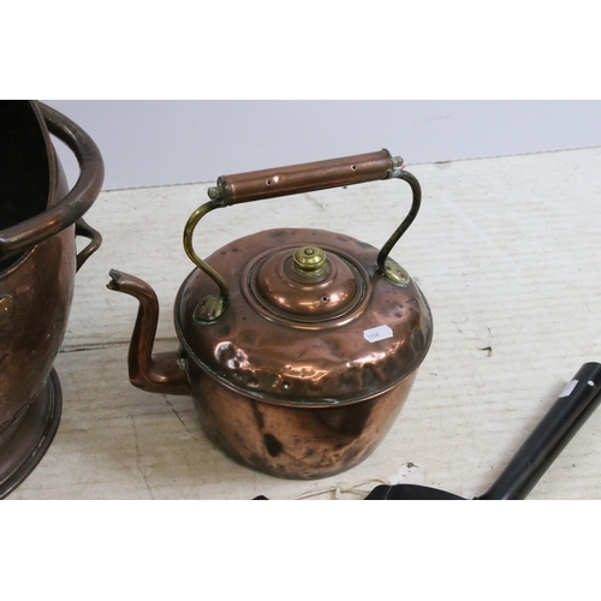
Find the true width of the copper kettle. 0.267 m
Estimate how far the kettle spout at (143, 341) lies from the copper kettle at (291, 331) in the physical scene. 0.135 m
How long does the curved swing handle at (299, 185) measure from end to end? 0.189 m
